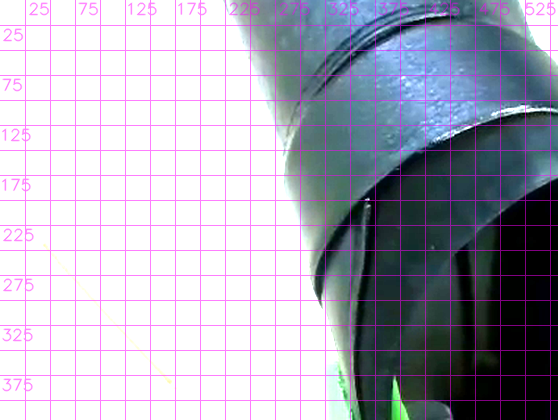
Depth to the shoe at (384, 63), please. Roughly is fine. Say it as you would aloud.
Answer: Nine centimetres.
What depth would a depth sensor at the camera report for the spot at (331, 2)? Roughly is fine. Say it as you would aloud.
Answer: Ten centimetres.
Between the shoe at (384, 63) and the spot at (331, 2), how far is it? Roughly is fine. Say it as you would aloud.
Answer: Two centimetres.
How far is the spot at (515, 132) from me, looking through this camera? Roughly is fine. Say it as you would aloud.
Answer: Eight centimetres.
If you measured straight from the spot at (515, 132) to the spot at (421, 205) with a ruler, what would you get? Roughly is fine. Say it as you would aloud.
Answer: Two centimetres.
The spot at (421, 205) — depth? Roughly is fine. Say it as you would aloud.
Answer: Eight centimetres.
